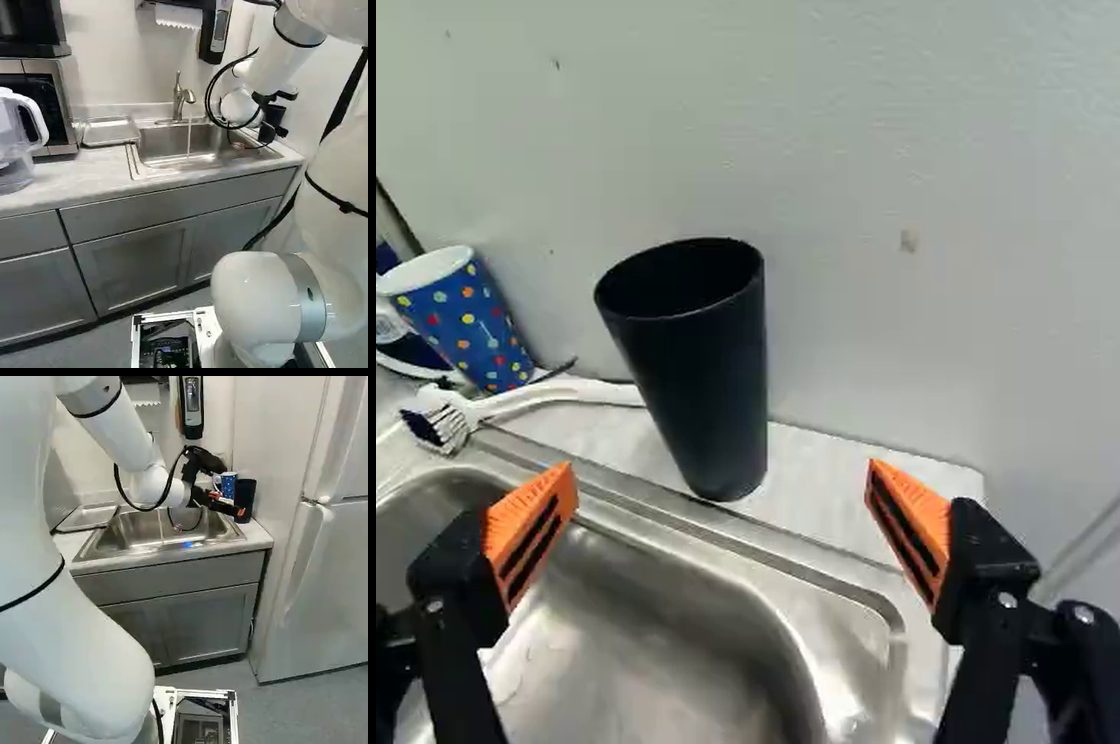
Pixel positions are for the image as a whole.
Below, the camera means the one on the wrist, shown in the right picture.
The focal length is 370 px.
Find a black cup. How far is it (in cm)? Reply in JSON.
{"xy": [705, 374], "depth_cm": 18.8}
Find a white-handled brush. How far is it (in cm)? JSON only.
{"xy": [551, 393], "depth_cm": 37.9}
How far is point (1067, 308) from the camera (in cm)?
18.1
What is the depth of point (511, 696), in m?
0.374
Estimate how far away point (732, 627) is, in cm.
24.9
